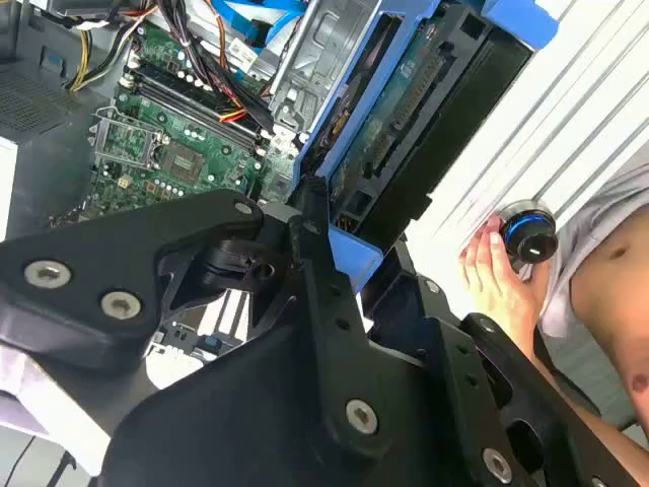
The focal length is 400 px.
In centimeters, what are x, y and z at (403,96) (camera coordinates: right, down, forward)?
(2.2, -3.9, 10.8)

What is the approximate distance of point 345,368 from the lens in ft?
0.232

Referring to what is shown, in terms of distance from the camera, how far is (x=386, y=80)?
12.3 cm

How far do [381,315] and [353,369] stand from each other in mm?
59

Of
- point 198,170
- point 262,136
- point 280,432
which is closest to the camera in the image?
point 280,432

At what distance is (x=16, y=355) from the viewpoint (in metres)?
0.061

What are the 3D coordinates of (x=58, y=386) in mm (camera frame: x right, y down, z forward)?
(-40, 22, 60)

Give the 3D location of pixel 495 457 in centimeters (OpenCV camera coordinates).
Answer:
(2.9, 3.6, 6.7)

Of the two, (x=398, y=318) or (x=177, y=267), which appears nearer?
(x=177, y=267)

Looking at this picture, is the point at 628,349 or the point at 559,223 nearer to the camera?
the point at 559,223

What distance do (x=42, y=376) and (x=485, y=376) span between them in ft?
0.268

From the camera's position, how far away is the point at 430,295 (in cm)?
11.9

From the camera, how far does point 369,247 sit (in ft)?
0.402

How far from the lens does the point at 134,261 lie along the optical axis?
0.074m

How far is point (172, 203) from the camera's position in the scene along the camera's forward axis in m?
0.094

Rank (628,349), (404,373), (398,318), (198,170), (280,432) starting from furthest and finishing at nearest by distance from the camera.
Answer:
1. (628,349)
2. (198,170)
3. (398,318)
4. (404,373)
5. (280,432)

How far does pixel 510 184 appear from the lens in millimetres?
482

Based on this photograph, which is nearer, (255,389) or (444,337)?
(255,389)

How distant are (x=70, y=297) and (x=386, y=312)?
0.089 meters

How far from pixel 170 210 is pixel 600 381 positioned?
2.366 metres

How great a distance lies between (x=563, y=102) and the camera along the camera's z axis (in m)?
0.431

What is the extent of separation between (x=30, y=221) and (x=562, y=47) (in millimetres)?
556

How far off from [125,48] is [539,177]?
0.480m
